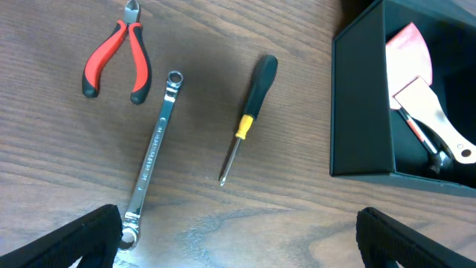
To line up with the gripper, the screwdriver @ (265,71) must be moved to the left in this image.
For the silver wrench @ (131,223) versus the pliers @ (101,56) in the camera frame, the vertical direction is down.
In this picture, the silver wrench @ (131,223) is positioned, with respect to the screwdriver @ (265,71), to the left.
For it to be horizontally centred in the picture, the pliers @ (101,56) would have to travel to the right.
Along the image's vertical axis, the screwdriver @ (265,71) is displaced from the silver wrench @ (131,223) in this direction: up.
